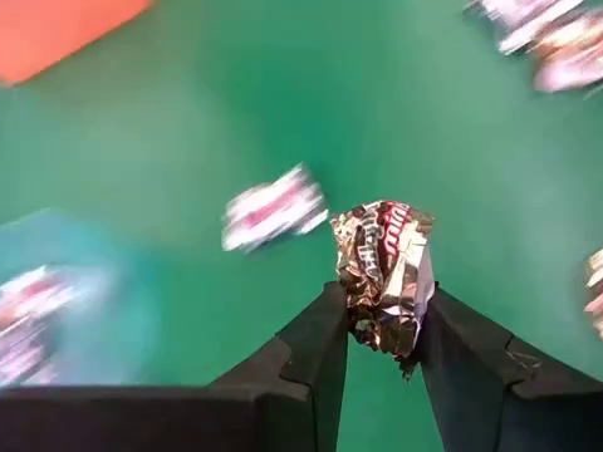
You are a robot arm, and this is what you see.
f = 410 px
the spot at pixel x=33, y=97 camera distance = 36.4 centimeters
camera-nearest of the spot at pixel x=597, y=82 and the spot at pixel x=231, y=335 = the spot at pixel x=597, y=82
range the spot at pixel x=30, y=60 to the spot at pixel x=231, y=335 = 29.1 centimeters
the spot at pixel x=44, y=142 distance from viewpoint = 34.4 centimeters
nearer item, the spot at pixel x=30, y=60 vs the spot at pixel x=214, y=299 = the spot at pixel x=214, y=299
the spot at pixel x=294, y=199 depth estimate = 22.2 centimeters
